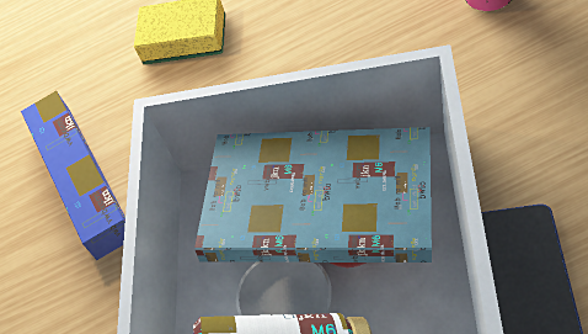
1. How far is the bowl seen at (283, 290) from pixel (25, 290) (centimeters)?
28.2 cm or so.
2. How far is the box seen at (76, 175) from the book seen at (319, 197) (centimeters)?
28.9 cm or so.
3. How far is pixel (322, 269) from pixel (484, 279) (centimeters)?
18.1 cm or so.
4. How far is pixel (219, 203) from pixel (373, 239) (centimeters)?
14.4 cm or so.
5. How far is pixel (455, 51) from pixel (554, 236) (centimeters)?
24.4 cm or so.
